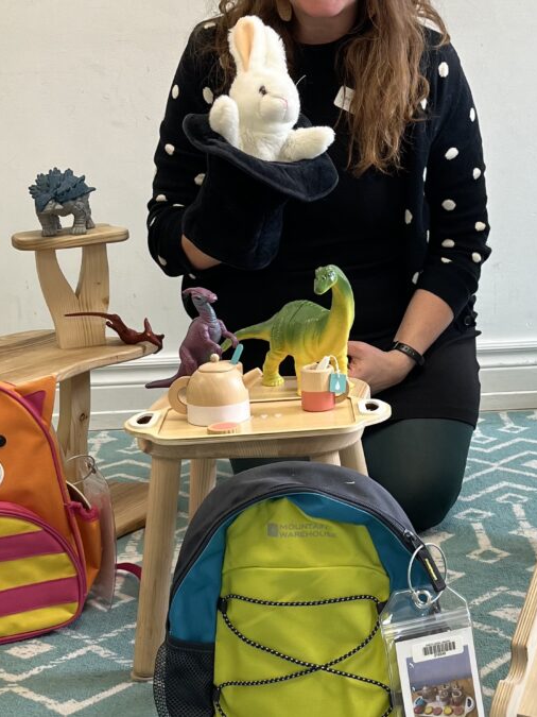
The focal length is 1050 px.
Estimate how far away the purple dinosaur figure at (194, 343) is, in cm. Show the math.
Opposite edges: (205, 288), (166, 388)
Real size ≈ 13.0 cm
Size in pixels = √((205 − 166)² + (388 − 288)²) = 107 px
Depth = focal length × real size ÷ size in pixels = 1050 × 13.0 ÷ 107 = 127.6 cm
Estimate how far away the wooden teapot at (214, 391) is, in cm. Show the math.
Opposite edges: (168, 392), (249, 392)
Real size ≈ 8.7 cm
Size in pixels = 249 − 168 = 81 px
Depth = focal length × real size ÷ size in pixels = 1050 × 8.7 ÷ 81 = 112.8 cm
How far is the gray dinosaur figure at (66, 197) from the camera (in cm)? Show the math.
Opposite edges: (54, 167), (54, 236)
Real size ≈ 10.8 cm
Size in pixels = 236 − 167 = 69 px
Depth = focal length × real size ÷ size in pixels = 1050 × 10.8 ÷ 69 = 164.3 cm
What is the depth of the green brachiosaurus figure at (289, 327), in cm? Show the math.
Opposite edges: (335, 265), (335, 371)
Real size ≈ 12.7 cm
Size in pixels = 371 − 265 = 106 px
Depth = focal length × real size ÷ size in pixels = 1050 × 12.7 ÷ 106 = 125.8 cm
